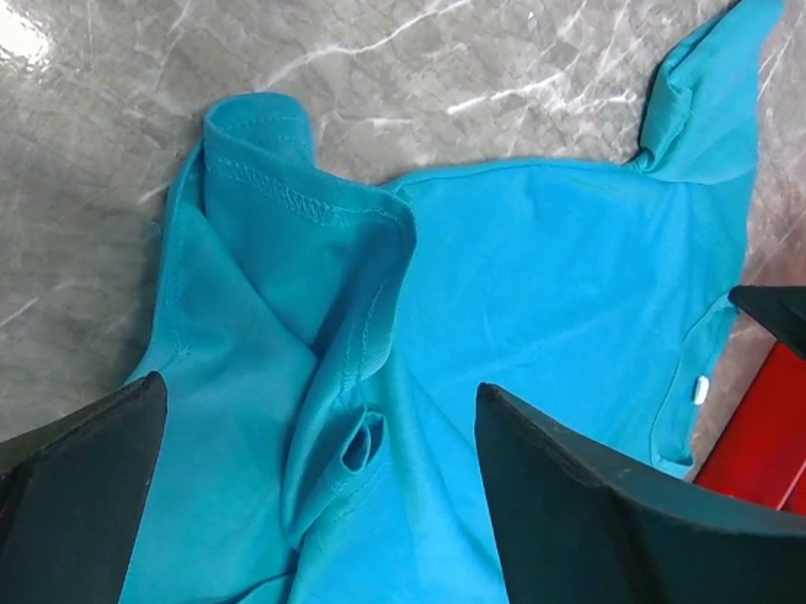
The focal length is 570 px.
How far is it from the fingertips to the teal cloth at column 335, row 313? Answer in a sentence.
Measured from the fingertips, the teal cloth at column 335, row 313 is 80 millimeters away.
